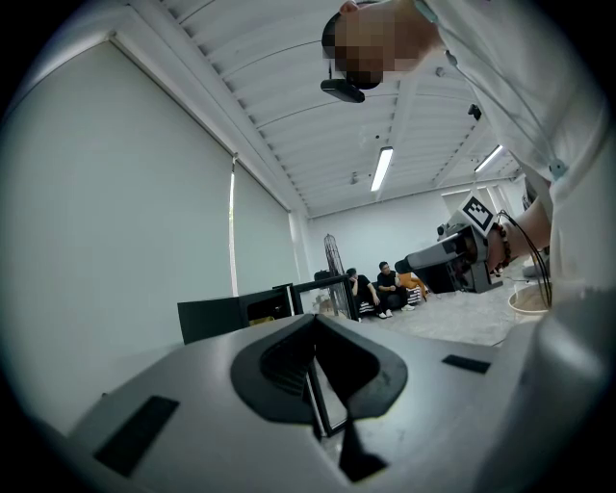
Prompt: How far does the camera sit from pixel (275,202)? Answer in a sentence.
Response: As far as I can tell, pixel (275,202) is 8 feet from the camera.

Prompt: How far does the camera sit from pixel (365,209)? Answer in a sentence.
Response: As far as I can tell, pixel (365,209) is 13 feet from the camera.

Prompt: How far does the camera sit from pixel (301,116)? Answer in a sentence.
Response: As far as I can tell, pixel (301,116) is 5 feet from the camera.

